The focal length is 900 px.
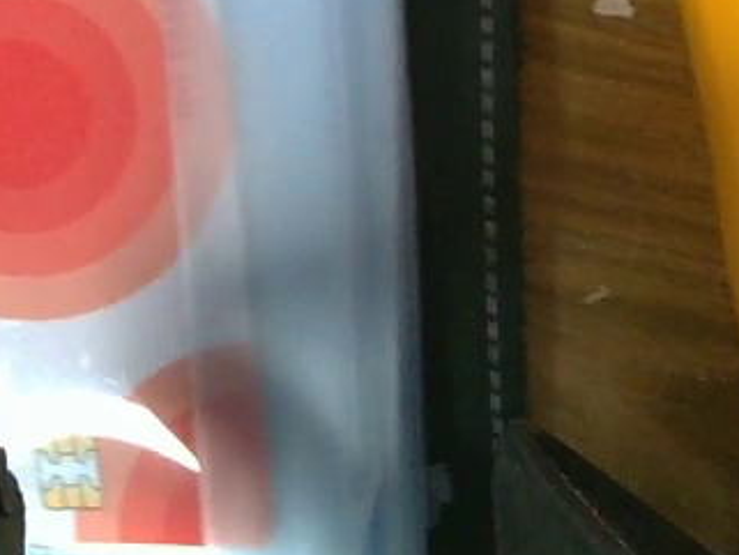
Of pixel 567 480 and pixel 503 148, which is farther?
pixel 503 148

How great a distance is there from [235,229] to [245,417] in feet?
0.076

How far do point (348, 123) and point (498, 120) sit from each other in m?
0.019

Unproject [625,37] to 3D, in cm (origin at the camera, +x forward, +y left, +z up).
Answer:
(10.7, -3.0, 2.8)

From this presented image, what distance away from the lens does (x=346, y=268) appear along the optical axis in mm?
105

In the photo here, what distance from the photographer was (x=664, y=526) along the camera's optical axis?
7.6 centimetres

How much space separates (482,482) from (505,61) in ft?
0.167

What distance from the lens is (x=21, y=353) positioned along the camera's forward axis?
112 millimetres

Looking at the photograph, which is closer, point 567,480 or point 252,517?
point 567,480

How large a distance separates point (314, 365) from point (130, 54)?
43 mm

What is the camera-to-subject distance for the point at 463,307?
0.366ft

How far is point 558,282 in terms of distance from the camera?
11.3 centimetres

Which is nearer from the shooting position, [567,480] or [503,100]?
[567,480]

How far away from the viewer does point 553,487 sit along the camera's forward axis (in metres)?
0.085

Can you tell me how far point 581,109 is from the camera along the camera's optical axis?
0.109 meters

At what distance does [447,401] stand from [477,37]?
44mm

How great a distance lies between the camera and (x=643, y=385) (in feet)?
0.373

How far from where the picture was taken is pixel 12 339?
112 millimetres

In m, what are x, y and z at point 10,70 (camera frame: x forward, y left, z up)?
(0.104, 0.044, 0.025)

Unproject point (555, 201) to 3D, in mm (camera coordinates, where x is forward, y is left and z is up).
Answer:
(112, -22, 9)
